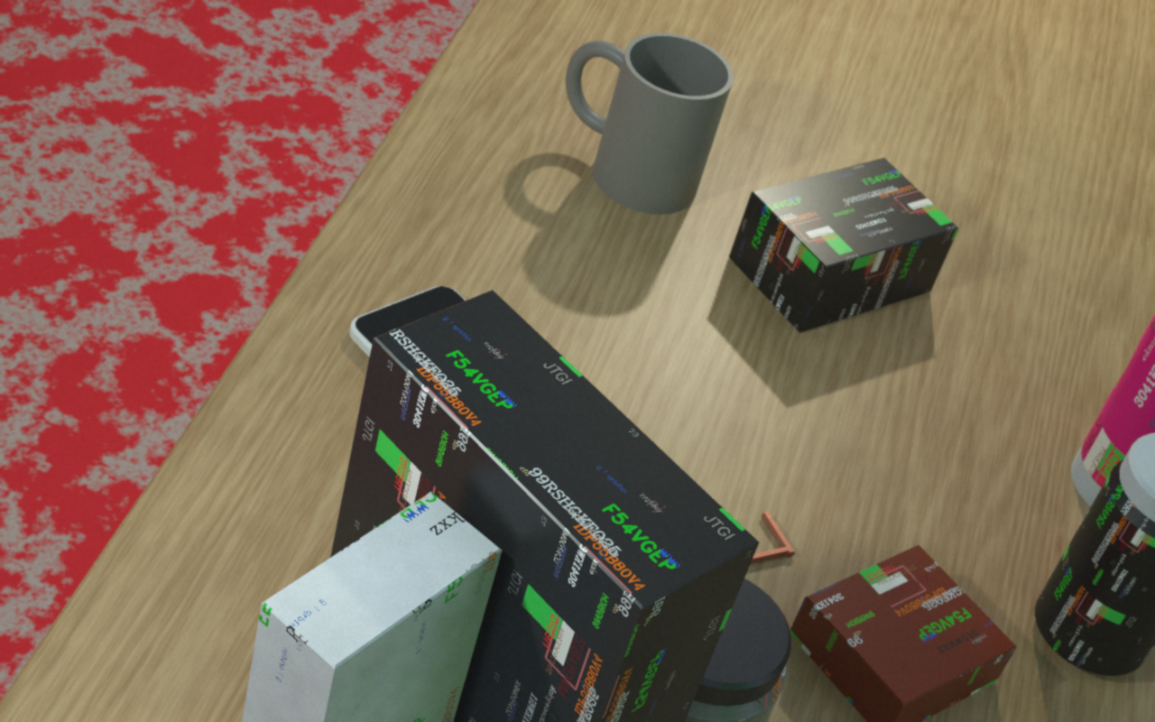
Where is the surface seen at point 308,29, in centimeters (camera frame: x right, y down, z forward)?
(-34.9, -43.0, 250.9)

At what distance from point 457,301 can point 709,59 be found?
0.757ft

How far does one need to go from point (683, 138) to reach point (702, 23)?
9.25 inches

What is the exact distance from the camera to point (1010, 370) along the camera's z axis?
114.3cm

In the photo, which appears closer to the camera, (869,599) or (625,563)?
(625,563)

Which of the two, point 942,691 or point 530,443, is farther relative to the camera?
point 942,691

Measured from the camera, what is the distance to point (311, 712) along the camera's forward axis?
2.258 feet

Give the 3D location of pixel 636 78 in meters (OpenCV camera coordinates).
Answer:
(0.034, -0.164, 1.127)

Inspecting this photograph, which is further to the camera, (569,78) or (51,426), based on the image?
(51,426)

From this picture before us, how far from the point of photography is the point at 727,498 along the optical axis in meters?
1.014

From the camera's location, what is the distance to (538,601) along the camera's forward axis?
0.722 m

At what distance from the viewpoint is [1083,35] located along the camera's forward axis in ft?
4.775

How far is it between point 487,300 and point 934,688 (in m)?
0.302

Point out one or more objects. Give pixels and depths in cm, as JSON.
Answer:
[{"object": "box", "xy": [560, 514], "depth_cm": 69.9}]

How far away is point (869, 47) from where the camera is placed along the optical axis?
1377mm

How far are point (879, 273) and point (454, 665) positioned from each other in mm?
470

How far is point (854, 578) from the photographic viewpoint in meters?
0.950

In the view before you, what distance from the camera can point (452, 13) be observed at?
2607 mm
